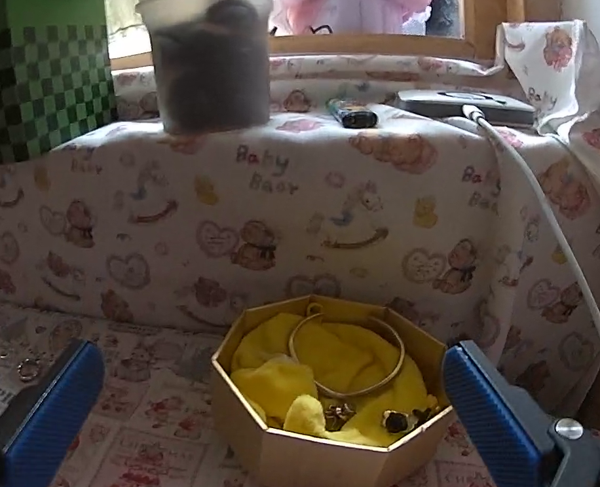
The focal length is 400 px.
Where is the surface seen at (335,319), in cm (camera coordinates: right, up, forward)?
(2.3, -4.9, 25.6)

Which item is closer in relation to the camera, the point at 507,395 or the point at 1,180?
the point at 507,395

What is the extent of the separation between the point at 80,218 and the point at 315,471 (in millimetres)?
230

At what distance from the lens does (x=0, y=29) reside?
179 mm

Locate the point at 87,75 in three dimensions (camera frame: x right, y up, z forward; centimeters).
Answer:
(-17.6, 14.0, 28.0)

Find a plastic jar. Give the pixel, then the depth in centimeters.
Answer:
(211,54), 22.6 centimeters

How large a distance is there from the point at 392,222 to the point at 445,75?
0.522ft

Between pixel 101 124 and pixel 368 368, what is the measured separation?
29.1 centimetres

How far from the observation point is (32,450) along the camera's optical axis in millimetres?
60

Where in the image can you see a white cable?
[539,192]

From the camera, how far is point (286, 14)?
370 mm

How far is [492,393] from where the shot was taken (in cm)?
8.1

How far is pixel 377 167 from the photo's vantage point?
0.221 metres

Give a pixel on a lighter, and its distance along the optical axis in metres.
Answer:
[351,111], 0.238 metres

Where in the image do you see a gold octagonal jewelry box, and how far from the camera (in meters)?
(329, 447), 0.144 meters

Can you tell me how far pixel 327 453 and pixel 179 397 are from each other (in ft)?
0.397

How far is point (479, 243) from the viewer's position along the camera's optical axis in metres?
0.239

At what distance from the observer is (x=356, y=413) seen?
7.55 inches

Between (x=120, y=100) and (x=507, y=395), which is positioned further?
(x=120, y=100)

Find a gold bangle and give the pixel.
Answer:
(346,352)

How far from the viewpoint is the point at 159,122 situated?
293mm

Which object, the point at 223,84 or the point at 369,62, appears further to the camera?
the point at 369,62
